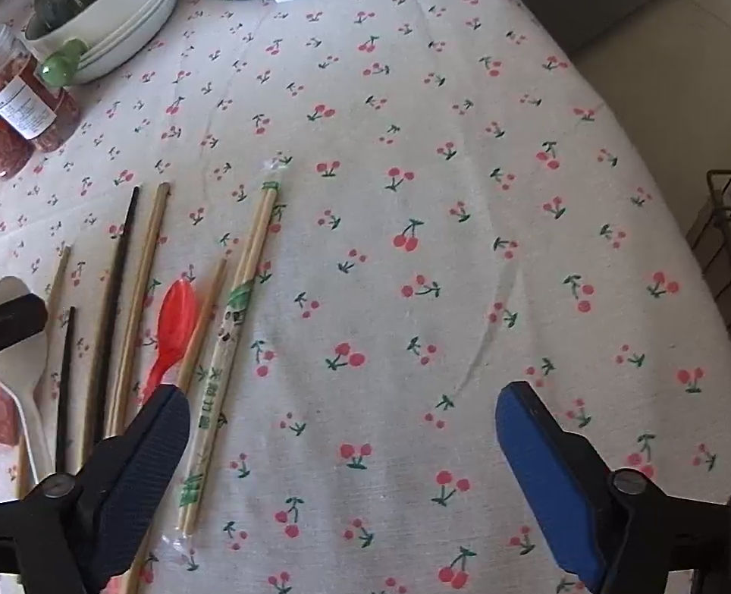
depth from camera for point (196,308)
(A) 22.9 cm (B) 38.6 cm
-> (A) 22.9 cm
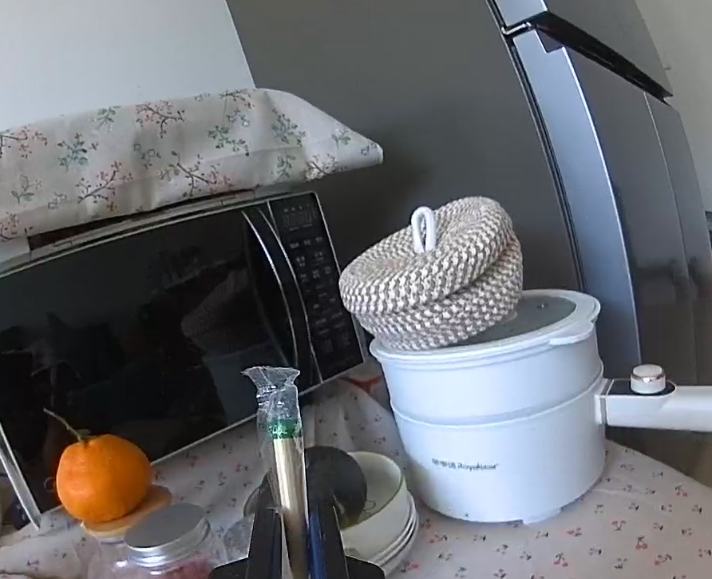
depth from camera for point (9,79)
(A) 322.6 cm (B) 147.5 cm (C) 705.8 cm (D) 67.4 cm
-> (D) 67.4 cm
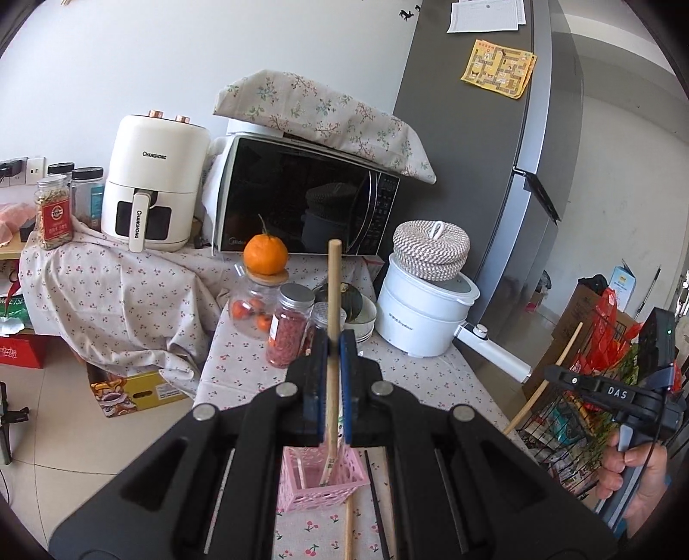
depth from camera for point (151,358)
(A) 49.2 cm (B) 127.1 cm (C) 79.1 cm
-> (A) 49.2 cm
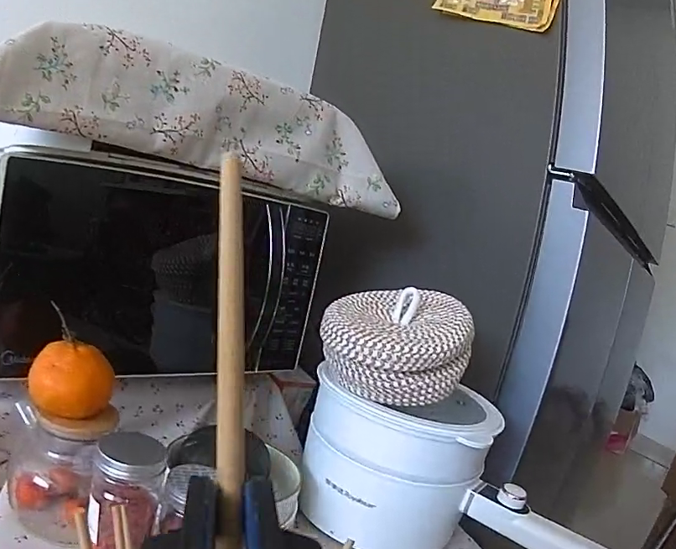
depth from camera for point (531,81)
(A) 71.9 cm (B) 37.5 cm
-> (A) 71.9 cm
